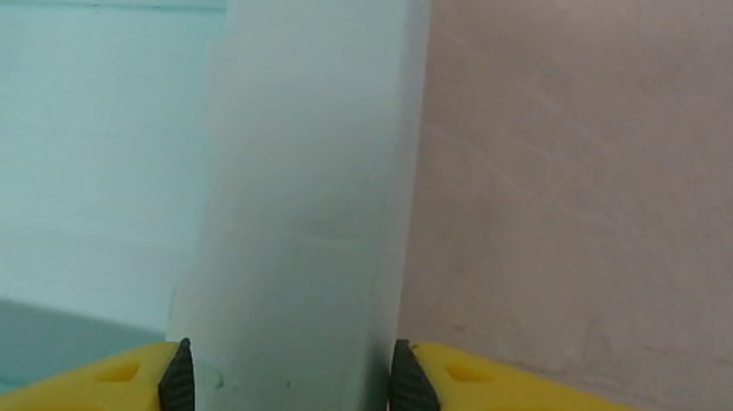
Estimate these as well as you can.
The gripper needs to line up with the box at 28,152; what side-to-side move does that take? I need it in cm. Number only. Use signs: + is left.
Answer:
6.9
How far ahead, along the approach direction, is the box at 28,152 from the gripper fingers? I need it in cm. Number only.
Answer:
7.4
